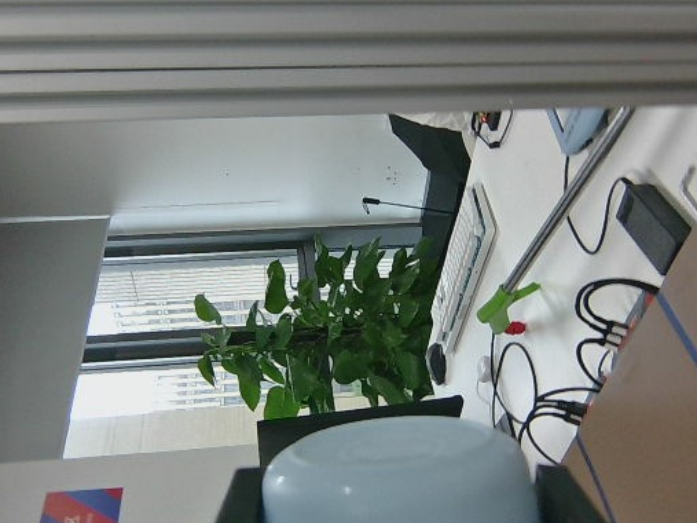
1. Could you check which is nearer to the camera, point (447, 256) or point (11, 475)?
Point (447, 256) is in front.
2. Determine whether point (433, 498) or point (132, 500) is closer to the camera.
That's point (433, 498).
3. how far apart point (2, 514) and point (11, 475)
They're about 0.16m apart.
